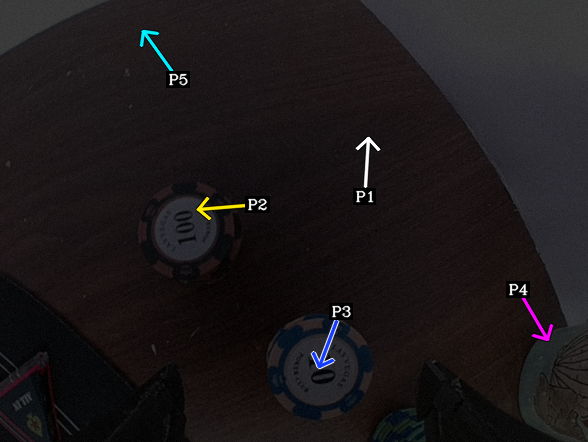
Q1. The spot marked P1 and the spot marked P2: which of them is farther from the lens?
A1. the spot marked P1

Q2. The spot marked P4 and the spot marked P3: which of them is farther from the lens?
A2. the spot marked P4

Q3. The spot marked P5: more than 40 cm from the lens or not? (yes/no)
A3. no

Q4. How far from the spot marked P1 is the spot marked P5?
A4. about 20.2 cm

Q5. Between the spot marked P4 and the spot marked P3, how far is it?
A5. about 16.3 cm

